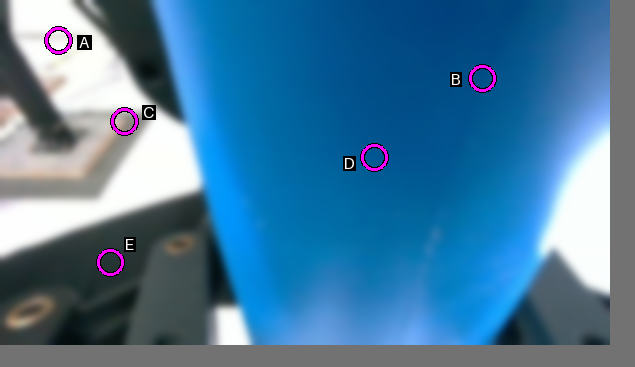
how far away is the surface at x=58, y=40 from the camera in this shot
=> 91.3 inches
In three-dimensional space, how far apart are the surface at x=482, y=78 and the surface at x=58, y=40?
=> 122.1 inches
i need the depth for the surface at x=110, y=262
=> 12.7 inches
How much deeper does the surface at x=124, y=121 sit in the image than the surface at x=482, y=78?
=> 58.5 inches
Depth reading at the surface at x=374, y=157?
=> 1.6 inches
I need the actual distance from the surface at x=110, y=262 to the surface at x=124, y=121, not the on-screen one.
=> 55.8 inches
